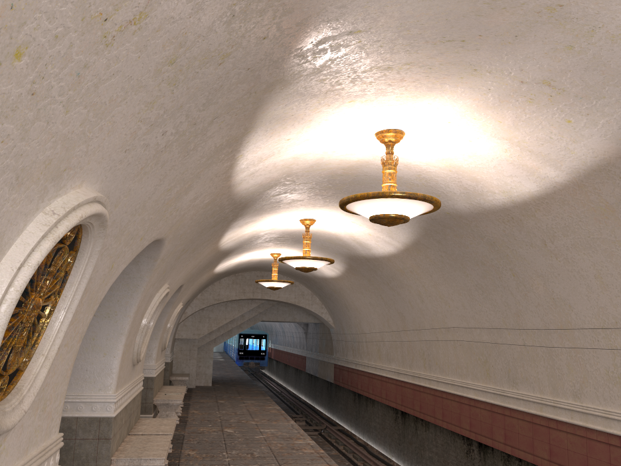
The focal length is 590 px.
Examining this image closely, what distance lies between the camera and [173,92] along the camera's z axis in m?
2.87

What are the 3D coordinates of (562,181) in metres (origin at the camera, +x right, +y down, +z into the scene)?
(2.48, -0.50, 5.79)

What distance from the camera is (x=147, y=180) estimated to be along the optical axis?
12.1 ft

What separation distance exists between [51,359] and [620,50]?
401cm

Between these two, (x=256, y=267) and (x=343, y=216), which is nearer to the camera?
(x=343, y=216)

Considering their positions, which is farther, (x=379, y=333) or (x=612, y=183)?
(x=379, y=333)

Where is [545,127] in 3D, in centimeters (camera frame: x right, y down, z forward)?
(205, -92, 515)

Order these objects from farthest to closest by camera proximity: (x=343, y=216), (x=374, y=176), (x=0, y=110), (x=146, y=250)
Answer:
1. (x=343, y=216)
2. (x=374, y=176)
3. (x=146, y=250)
4. (x=0, y=110)

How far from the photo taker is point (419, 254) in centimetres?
1016

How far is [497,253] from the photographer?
7.96 m

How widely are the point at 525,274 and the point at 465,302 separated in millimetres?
2175

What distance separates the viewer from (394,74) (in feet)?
14.9

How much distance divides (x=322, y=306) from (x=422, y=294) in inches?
356

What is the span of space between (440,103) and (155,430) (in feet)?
21.0

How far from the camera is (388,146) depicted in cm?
593

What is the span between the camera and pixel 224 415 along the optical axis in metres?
14.1

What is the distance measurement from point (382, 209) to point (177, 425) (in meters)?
8.72

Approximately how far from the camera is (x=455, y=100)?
200 inches

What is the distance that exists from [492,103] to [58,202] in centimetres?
378

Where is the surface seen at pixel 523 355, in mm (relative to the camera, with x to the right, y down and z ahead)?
(3059, 1768, 8481)

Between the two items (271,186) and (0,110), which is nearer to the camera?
(0,110)

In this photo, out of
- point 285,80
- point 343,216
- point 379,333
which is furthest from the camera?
point 379,333

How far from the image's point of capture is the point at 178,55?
2.57 m
